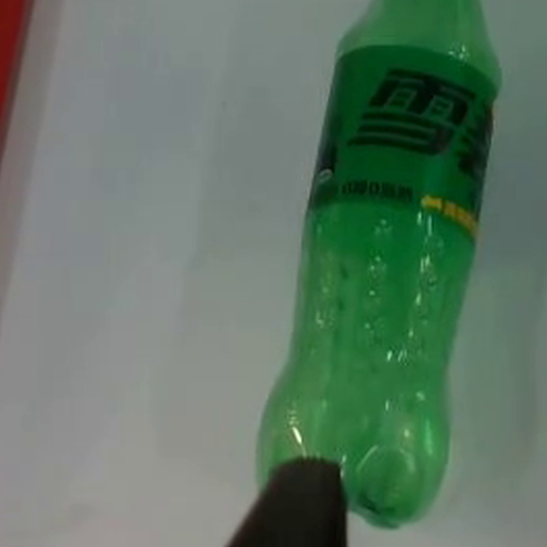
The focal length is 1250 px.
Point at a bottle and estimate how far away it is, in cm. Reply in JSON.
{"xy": [356, 399], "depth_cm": 39.9}
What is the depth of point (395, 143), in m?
0.422
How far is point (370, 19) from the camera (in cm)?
45.3
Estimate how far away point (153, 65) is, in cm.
51.1
